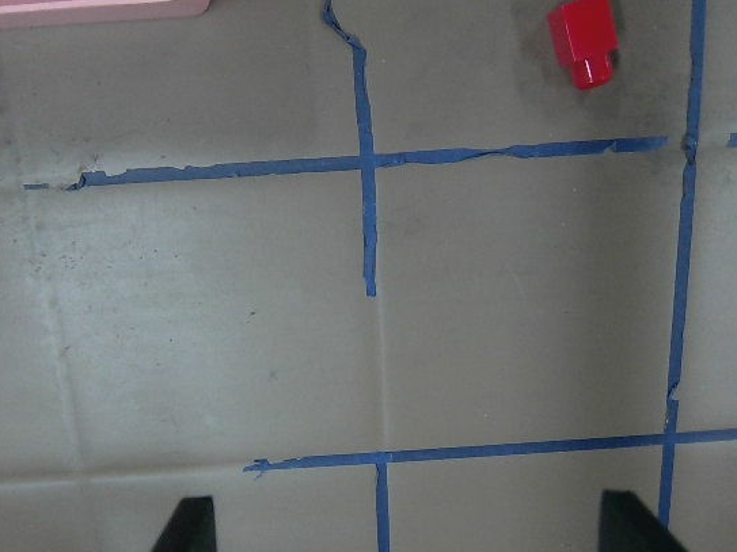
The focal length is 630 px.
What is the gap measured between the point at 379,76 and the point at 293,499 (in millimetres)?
344

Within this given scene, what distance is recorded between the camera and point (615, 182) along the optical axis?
47.2cm

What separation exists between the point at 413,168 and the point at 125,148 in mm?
209

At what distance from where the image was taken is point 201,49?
0.439 meters

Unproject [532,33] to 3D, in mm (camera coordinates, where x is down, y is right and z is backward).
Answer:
(-170, 115, -444)

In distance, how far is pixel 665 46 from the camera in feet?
1.475

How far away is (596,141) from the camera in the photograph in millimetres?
464

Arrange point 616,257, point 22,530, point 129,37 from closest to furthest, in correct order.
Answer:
point 129,37 → point 616,257 → point 22,530

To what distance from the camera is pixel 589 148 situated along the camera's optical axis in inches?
18.31

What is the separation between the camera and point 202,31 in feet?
1.430

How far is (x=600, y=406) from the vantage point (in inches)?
20.26

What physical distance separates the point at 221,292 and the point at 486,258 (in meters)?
0.203

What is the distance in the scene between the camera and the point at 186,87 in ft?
1.458

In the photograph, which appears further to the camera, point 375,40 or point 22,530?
point 22,530

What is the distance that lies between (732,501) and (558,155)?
338 millimetres

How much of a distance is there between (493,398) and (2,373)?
0.390 meters

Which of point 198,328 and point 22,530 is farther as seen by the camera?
point 22,530

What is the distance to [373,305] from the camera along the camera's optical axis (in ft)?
1.601

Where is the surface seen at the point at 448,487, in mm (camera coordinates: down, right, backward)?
(177, 67, -528)

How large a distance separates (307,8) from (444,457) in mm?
361

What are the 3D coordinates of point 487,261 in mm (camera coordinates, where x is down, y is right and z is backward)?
(-11, 91, -483)

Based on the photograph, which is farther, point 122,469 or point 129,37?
point 122,469

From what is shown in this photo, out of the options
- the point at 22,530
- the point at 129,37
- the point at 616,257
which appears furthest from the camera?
the point at 22,530
